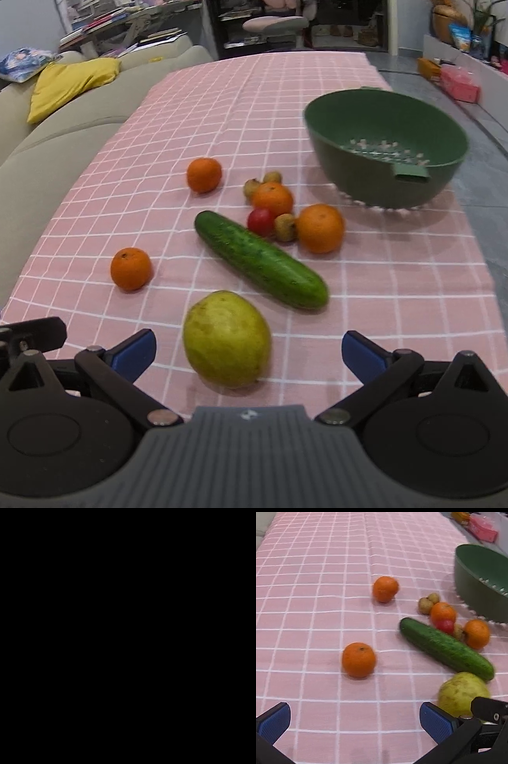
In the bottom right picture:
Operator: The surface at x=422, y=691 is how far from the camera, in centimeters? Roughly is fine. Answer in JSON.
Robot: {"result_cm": 29}
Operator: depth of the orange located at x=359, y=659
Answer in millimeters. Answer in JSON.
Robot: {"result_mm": 268}
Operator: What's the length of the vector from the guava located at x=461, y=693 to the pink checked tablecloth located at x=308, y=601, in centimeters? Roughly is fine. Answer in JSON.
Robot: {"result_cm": 28}
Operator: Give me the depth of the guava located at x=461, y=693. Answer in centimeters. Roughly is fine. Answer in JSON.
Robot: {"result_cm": 23}
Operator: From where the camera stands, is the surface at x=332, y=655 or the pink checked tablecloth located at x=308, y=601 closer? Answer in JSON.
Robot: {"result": "surface at x=332, y=655"}
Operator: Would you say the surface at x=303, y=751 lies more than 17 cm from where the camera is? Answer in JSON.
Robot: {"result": true}
